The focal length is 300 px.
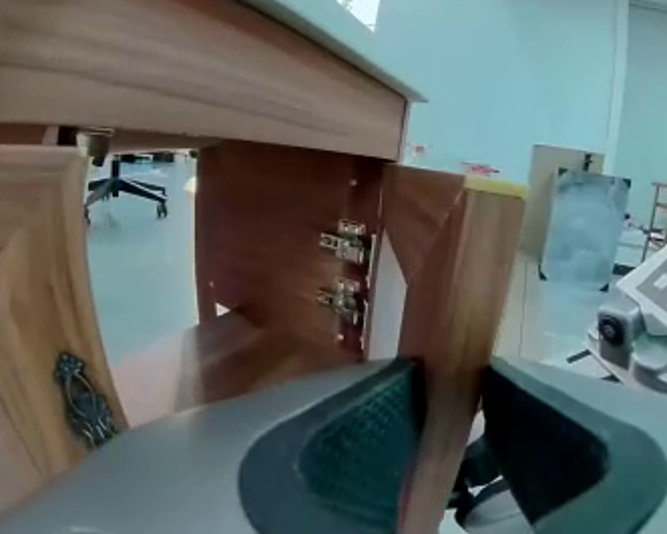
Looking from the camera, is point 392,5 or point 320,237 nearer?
point 320,237

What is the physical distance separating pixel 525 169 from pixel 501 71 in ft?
3.067

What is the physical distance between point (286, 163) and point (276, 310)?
0.705 feet

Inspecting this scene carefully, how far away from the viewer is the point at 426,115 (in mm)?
2497

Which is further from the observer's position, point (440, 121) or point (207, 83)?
point (440, 121)

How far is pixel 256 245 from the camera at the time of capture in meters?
0.484

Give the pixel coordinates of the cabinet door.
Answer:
[459, 261]

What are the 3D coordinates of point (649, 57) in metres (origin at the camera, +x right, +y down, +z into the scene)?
(2.563, -1.762, 1.229)

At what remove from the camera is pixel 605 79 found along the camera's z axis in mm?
1475

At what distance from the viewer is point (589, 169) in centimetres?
171.3

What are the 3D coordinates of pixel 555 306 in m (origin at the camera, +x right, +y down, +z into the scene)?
(1.187, 0.271, 1.394)

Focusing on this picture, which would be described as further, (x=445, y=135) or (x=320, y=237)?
(x=445, y=135)

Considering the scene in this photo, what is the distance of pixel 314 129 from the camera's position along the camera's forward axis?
8.11 inches

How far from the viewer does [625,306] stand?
112 millimetres

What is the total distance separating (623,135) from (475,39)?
5.380ft

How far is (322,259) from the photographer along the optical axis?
16.02 inches

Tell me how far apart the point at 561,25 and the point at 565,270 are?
2.159 meters

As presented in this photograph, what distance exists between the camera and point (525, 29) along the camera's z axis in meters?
1.749
